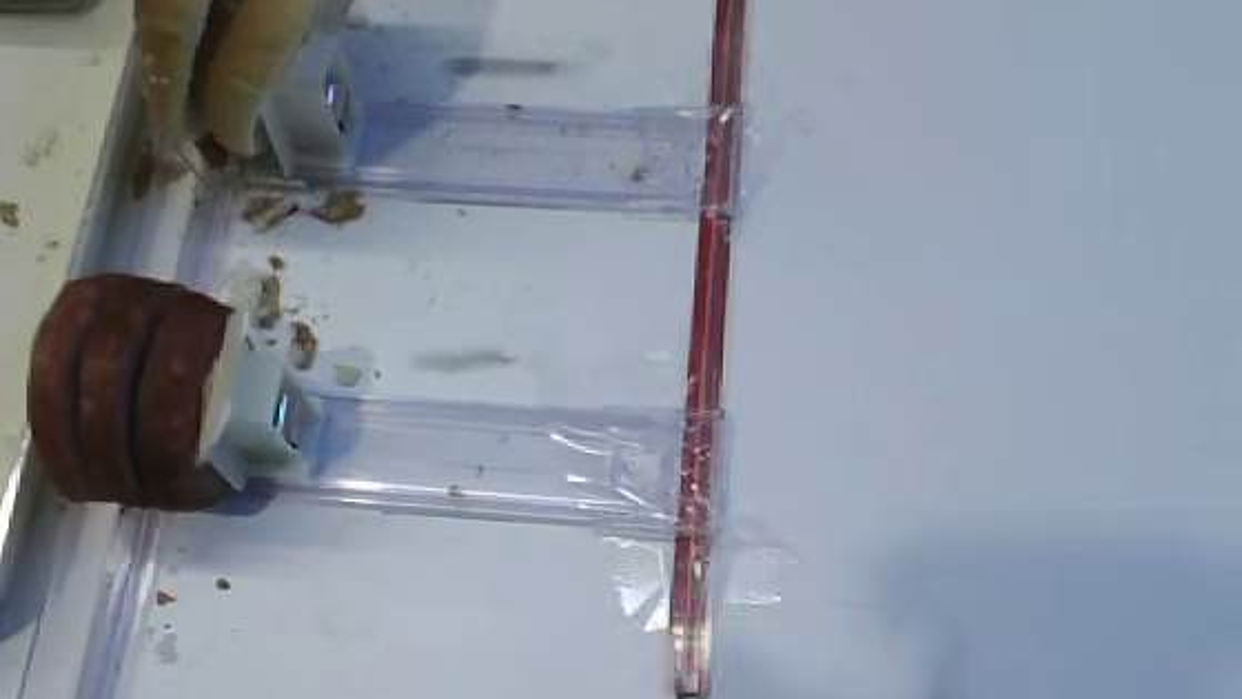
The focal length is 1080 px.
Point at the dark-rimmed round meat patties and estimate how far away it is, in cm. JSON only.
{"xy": [127, 420], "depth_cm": 27.7}
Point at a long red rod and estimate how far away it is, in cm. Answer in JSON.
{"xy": [706, 329], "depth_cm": 33.9}
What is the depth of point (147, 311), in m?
0.284
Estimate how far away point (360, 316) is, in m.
0.347
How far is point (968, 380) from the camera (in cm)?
32.7
